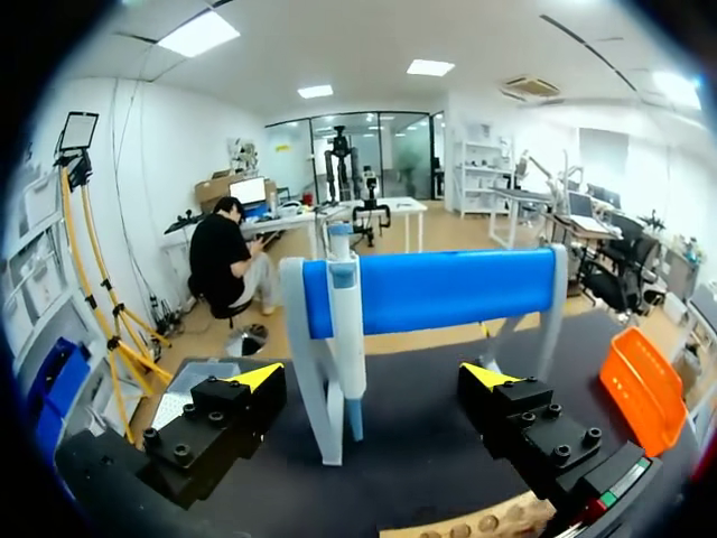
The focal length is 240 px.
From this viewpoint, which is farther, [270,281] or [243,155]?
[243,155]

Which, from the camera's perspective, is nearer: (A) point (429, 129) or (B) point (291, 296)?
(B) point (291, 296)

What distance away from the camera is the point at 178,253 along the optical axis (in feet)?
6.396

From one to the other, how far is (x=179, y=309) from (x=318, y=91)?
4231 millimetres

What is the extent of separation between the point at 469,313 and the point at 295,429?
311 mm

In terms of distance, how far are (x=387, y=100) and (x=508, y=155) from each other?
291.6 centimetres

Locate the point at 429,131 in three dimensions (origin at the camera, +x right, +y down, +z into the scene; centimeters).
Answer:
(139.4, -353.5, 473.2)

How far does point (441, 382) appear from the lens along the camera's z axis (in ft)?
1.247

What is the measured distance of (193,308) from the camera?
6.509 feet

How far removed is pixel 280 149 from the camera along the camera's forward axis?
4739 mm

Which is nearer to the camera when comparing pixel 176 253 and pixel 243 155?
pixel 176 253

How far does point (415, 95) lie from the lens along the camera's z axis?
12.806 feet

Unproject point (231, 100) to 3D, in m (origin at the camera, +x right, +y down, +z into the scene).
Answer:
(-2.400, -3.108, 2.668)

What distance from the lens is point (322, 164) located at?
5043 mm

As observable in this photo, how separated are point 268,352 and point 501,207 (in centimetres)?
466.0

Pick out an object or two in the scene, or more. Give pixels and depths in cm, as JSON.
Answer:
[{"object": "pipette", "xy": [345, 324], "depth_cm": 17.5}, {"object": "blue-barred stand", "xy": [437, 288], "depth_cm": 20.5}]

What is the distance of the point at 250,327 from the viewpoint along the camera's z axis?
167.2 centimetres

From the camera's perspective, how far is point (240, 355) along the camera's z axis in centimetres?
144.9
